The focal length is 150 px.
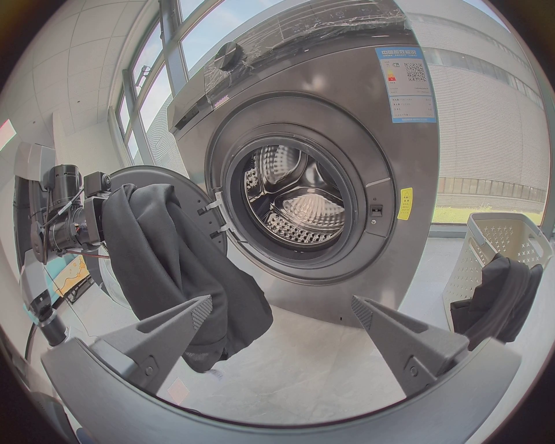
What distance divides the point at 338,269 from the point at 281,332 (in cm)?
37.9

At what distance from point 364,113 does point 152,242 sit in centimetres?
29.9

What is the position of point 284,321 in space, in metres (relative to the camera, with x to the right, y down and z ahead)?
(0.025, 0.403, 0.537)

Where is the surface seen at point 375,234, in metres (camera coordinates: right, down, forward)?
(0.178, 0.025, 0.245)

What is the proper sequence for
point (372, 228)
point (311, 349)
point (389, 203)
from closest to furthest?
point (389, 203) → point (372, 228) → point (311, 349)

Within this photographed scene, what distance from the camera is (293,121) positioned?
0.217 m

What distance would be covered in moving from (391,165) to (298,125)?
0.512ft

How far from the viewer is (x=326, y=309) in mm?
429

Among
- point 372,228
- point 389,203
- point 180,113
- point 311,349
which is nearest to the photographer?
point 389,203

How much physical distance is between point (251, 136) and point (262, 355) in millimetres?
669

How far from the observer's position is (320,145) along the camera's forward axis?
21.8 centimetres

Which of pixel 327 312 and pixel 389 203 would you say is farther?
pixel 327 312

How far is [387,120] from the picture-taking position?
147mm

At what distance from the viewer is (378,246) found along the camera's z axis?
250mm

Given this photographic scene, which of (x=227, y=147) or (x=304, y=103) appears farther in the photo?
(x=227, y=147)

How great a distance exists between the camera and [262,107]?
22.3 cm

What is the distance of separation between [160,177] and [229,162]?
0.178 meters

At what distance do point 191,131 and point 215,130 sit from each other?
9.6 cm

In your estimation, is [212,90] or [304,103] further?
[212,90]

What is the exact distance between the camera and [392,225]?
0.710ft

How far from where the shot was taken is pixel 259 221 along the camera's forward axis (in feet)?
1.561

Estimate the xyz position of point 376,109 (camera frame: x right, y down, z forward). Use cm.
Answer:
(13.1, -14.8, 14.7)

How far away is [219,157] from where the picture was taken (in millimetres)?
327
